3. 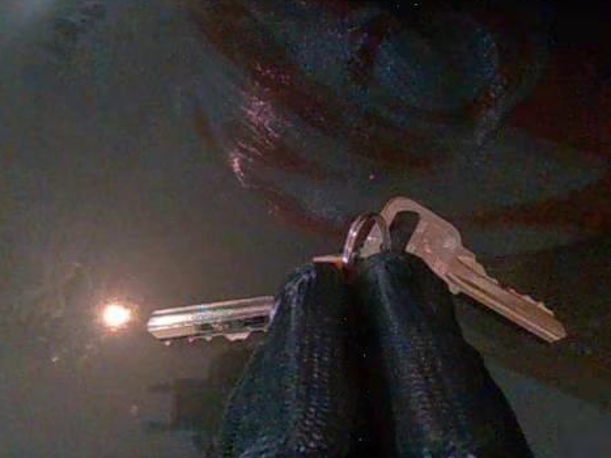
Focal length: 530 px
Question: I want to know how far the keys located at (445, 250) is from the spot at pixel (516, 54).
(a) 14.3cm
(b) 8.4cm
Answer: (b)

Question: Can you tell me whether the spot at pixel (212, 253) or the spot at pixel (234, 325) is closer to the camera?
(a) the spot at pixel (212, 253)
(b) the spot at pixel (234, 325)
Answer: (b)

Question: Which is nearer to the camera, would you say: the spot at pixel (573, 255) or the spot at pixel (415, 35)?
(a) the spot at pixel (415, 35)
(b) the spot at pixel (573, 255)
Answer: (b)

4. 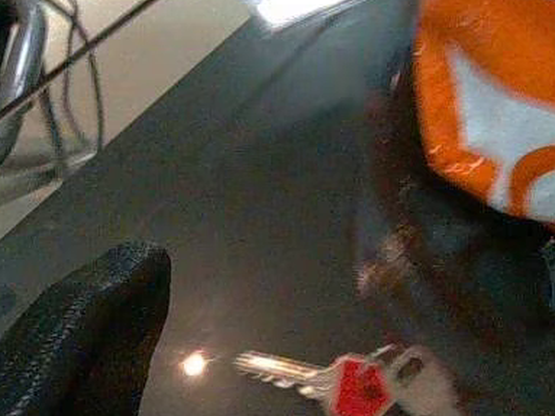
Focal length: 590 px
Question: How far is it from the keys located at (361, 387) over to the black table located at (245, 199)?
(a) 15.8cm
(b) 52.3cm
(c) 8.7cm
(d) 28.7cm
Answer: (c)

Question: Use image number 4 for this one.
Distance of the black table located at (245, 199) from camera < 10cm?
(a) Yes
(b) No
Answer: (b)

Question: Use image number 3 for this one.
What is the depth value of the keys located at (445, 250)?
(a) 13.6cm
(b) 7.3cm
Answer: (a)

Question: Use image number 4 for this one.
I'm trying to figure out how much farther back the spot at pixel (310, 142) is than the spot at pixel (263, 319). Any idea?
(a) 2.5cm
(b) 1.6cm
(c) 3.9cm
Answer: (c)

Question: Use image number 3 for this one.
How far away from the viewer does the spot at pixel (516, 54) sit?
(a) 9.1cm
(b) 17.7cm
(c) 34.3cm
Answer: (b)

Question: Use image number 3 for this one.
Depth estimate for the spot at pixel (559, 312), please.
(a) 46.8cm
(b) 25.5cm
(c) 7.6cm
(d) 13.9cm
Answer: (d)

